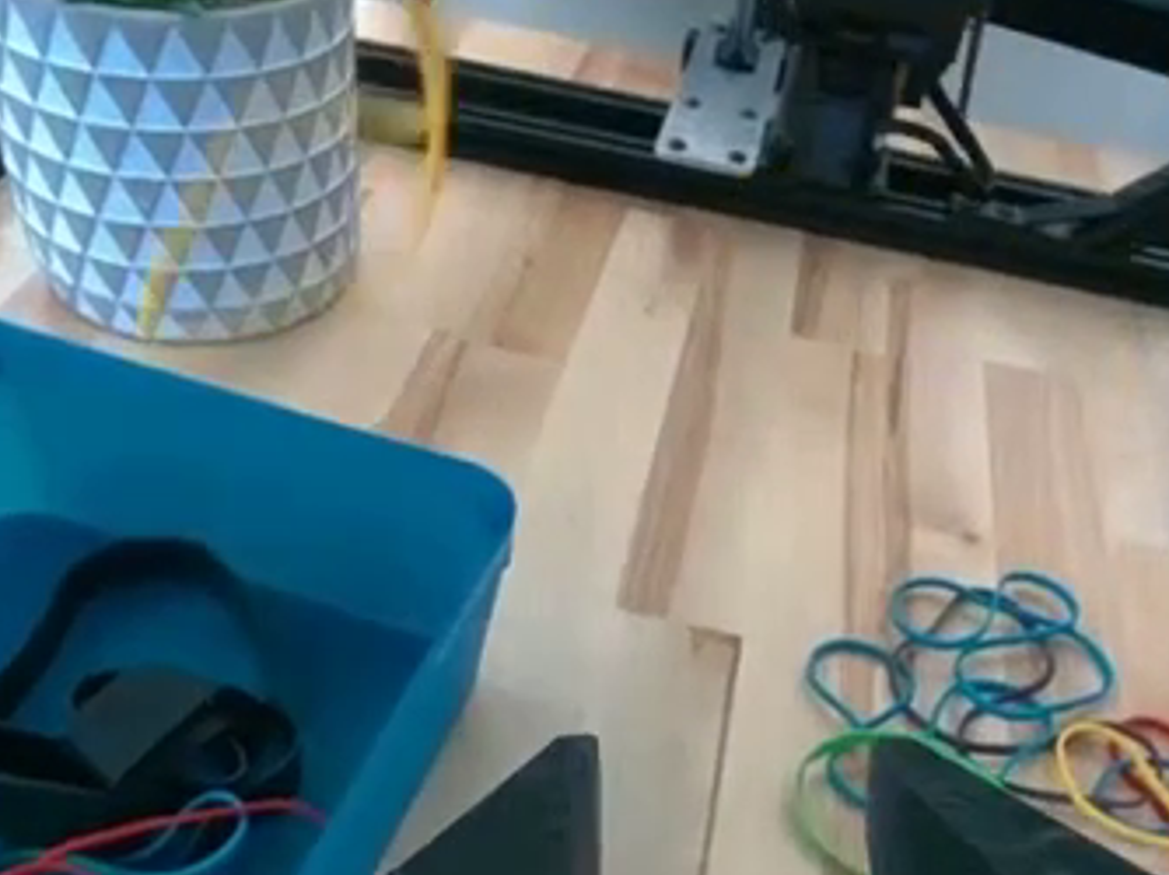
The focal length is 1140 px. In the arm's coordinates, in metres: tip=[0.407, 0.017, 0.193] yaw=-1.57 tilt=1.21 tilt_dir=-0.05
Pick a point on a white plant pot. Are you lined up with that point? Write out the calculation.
White plant pot: at (173, 117)
Spot straight below the gripper: below the picture
Offset right in the picture: about -0.158 m
Offset up in the picture: about 0.312 m
Picture right, in the arm's axes = (cos(yaw), sin(yaw)) = (cos(-1.57), sin(-1.57)) = (0.001, -1.000)
Picture up, in the arm's axes = (-sin(yaw), cos(yaw)) = (1.000, 0.001)
Move = offset right * picture right + offset up * picture up = -0.158 * (0.001, -1.000) + 0.312 * (1.000, 0.001) = (0.312, 0.158) m
Target = tip + move = (0.407, 0.017) + (0.312, 0.158) = (0.719, 0.175) m
Distance to move = sqrt(0.312^2 + 0.158^2) = 0.350 m
Lined up (within 0.02 m)? 0.350 >= 0.02, so no
